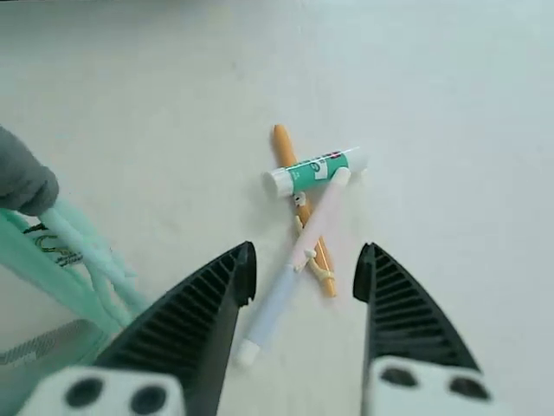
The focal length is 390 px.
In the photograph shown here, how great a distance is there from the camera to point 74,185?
0.307 m

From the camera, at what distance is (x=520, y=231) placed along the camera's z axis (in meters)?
0.293

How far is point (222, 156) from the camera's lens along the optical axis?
326 mm

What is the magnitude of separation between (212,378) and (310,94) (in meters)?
0.318

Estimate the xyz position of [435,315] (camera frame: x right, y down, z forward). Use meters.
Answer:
(0.037, 0.027, 0.098)

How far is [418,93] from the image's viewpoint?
37.8 centimetres

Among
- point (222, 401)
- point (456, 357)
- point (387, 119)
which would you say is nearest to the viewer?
point (456, 357)

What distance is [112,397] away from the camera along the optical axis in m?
0.071

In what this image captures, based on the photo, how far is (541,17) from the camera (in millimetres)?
466

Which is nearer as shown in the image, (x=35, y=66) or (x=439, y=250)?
(x=439, y=250)

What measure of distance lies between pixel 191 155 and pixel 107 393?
10.62 inches

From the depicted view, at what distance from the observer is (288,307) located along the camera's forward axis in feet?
0.839

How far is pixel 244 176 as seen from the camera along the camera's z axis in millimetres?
315

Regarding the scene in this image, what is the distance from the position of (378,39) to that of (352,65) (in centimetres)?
5.7

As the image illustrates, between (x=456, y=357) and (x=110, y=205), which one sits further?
(x=110, y=205)

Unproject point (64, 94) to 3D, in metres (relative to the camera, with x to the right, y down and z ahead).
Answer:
(-0.207, -0.107, 0.367)

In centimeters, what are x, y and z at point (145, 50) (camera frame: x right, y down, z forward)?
(-14.5, -16.4, 40.7)

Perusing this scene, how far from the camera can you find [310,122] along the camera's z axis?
0.351 meters

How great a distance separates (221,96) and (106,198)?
0.464 feet

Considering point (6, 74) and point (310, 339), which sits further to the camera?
point (6, 74)

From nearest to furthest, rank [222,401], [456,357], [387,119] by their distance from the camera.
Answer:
1. [456,357]
2. [222,401]
3. [387,119]

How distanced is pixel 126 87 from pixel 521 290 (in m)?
0.372

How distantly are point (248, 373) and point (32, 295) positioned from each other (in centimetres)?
15.1
